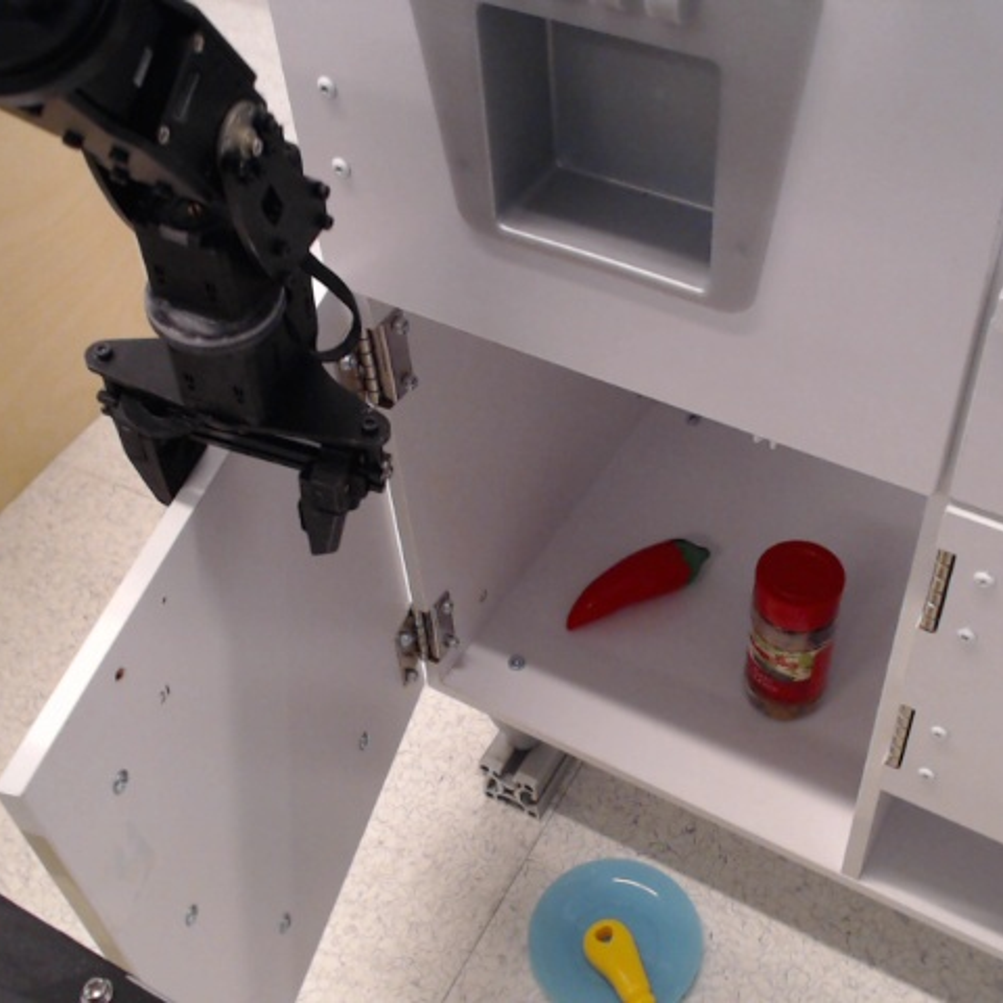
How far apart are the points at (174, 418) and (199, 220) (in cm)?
10.1
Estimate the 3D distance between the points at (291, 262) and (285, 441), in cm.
7.8
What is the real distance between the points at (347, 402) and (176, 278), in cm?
7.4
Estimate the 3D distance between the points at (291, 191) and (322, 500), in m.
0.112
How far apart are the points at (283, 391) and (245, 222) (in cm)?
9.2
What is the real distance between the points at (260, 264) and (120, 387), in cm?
10.1
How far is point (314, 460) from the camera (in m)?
0.416
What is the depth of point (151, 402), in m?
0.422
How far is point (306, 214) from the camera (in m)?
0.359
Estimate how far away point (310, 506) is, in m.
0.423
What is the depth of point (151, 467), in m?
0.433
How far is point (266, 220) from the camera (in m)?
0.335
